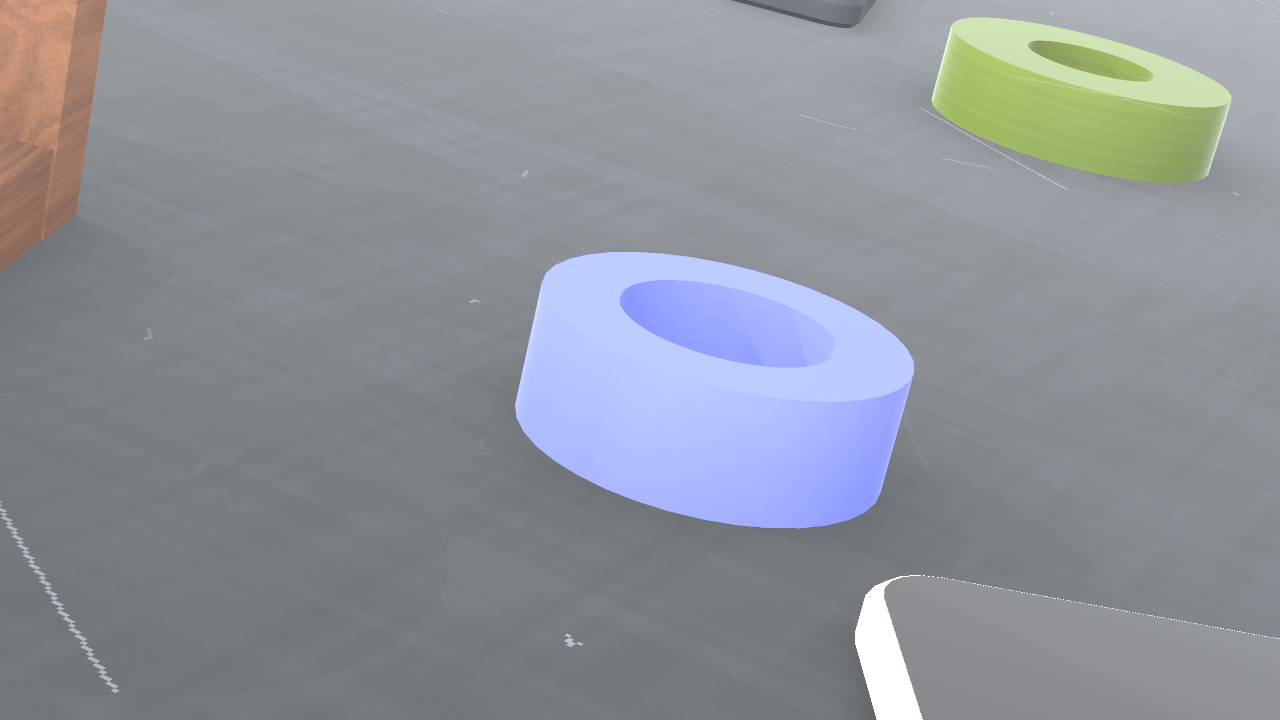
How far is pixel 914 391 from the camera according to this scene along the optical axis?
0.389 metres

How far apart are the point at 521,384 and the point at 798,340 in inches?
1.67

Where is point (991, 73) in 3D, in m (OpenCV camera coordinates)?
(0.083, -0.068, 0.564)

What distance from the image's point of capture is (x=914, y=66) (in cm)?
62.7

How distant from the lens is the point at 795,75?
1.923 feet

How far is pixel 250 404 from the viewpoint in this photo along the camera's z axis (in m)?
0.325

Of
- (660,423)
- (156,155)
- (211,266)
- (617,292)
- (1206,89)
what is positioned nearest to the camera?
(660,423)

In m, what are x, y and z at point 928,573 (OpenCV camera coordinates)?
(0.039, 0.029, 0.322)

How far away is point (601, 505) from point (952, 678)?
0.206 ft

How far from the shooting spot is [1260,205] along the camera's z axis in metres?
0.566

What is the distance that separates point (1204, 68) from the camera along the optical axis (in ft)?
2.351

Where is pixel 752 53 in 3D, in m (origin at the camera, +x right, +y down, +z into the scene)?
(0.028, -0.077, 0.599)

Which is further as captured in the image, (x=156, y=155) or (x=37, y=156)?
(x=156, y=155)

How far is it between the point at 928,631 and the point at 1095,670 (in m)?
0.020

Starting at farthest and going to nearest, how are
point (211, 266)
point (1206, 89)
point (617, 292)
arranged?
point (1206, 89) → point (211, 266) → point (617, 292)

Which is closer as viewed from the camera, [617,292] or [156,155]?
[617,292]

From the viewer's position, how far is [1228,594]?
33.8 cm

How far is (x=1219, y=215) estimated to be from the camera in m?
0.548

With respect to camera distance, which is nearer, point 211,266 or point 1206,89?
point 211,266

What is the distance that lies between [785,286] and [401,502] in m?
0.083

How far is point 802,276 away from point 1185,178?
171 millimetres

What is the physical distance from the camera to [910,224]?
1.584 feet

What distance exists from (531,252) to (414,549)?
126 millimetres
